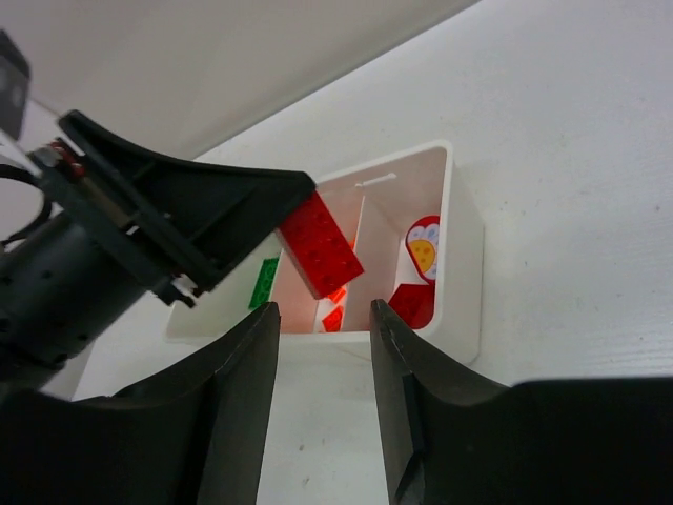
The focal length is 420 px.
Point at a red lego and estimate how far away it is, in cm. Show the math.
Position in the image: (321, 255)
Edge pixels: (295, 211), (341, 287)
Apparent span = sqrt((341 - 295)**2 + (287 - 211)**2) = 89 px
Physical span ~ 5.0 cm
Distance from the camera = focal length * physical span / apparent span = 420 * 5.0 / 89 = 23.6 cm
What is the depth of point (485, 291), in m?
0.318
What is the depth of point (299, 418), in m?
0.375
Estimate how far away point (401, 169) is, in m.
0.314
